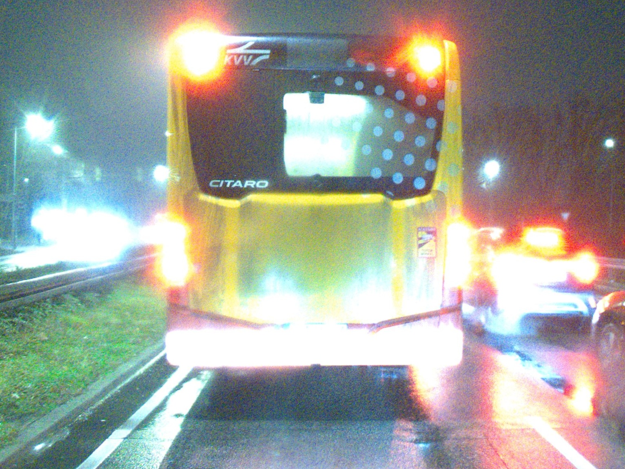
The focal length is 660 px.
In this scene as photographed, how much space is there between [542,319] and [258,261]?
615 centimetres

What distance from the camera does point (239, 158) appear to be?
5.38 meters

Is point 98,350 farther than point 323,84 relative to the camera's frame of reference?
Yes

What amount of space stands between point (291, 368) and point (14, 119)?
180 ft

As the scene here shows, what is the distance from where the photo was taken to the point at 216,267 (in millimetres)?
5383

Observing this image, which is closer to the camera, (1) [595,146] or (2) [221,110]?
(2) [221,110]

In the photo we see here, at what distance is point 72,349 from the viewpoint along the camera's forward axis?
762cm

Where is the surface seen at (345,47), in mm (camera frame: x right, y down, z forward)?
(275, -1472, 5432)

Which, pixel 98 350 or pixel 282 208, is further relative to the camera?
pixel 98 350

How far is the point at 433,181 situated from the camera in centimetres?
537

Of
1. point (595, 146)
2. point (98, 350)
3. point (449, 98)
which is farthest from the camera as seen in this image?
point (595, 146)

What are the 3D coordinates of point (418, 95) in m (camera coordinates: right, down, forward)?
(0.87, -1.08, 5.33)

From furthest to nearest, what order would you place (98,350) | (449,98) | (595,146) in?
1. (595,146)
2. (98,350)
3. (449,98)

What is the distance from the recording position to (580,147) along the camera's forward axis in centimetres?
3738

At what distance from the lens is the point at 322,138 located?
17.5 feet

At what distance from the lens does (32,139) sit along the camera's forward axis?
53.0 metres

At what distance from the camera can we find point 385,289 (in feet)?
17.6

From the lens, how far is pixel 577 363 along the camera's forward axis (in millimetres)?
7704

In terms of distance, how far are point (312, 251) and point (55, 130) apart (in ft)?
214

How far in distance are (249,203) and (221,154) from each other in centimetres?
46

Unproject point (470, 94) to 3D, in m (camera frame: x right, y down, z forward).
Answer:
(1.31, -1.12, 5.43)

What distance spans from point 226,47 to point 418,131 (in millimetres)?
1696

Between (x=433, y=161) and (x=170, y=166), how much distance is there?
2143 millimetres
